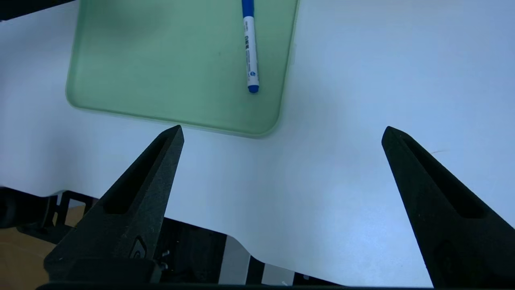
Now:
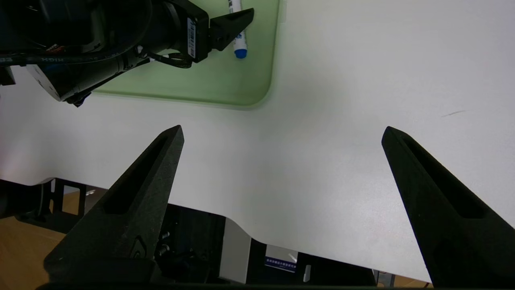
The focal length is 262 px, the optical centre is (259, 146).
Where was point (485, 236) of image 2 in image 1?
on the gripper
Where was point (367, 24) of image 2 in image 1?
[364, 71]
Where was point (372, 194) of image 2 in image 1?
[365, 220]
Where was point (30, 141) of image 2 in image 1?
[49, 155]
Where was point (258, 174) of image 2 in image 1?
[262, 196]
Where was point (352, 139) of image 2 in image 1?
[348, 170]
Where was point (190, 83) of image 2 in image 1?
[206, 111]
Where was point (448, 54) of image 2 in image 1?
[432, 101]
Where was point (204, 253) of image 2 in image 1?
[202, 273]
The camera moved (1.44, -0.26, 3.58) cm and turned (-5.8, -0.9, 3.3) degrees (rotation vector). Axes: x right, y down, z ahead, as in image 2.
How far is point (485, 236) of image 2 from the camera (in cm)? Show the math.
Same point in image 1: it moves with the camera, so can't triangulate
Estimated depth ≈ 6.6 cm
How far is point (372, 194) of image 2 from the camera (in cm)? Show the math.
Same point in image 1: (365, 220)
Lens distortion: small
With the camera's turn undone = (365, 220) rotated by (5.8, 0.9, -3.3) degrees = (371, 186)
Shift in y = 186 − 194 = -8 px, too small to triangulate
Estimated depth ≈ 30.0 cm
